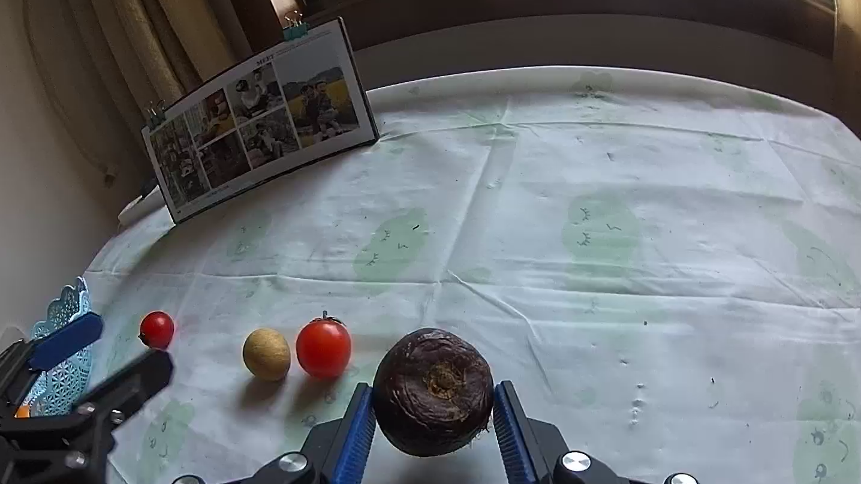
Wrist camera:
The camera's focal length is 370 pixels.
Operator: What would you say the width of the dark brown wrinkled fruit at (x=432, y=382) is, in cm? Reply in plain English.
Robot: Width-wise, the dark brown wrinkled fruit at (x=432, y=382) comes in at 3.8 centimeters.
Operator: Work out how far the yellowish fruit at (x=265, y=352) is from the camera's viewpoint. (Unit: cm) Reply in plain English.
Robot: Along the camera's viewing axis, the yellowish fruit at (x=265, y=352) is 16.6 centimeters out.
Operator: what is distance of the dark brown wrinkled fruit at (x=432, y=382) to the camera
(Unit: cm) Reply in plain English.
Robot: The camera is separated from the dark brown wrinkled fruit at (x=432, y=382) by 11.3 centimeters.
